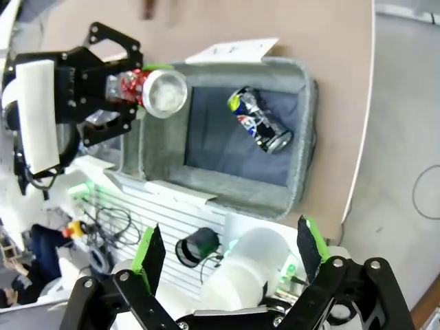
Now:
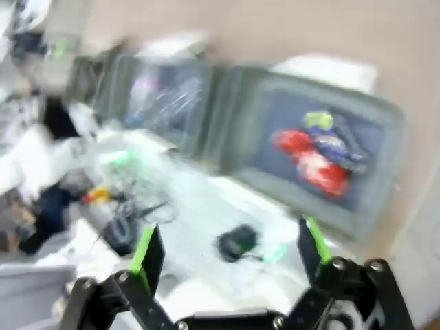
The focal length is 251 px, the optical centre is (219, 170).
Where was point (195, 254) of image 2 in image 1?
[167, 269]
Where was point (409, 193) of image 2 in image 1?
[346, 152]
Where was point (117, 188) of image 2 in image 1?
[85, 221]
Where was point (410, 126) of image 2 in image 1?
[327, 83]
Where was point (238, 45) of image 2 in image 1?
[151, 56]
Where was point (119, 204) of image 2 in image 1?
[90, 236]
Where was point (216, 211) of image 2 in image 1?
[174, 222]
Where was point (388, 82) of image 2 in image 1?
[294, 48]
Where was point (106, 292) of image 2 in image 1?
on the gripper
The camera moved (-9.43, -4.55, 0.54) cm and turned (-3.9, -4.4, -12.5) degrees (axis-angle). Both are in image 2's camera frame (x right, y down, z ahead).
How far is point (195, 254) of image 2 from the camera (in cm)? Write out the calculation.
Match in image 1: (167, 269)
Lens distortion: too large to triangulate
Estimated depth: about 80.6 cm
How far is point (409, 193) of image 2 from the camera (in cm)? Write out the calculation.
Match in image 1: (346, 152)
Lens distortion: too large to triangulate
Estimated depth: about 34.9 cm
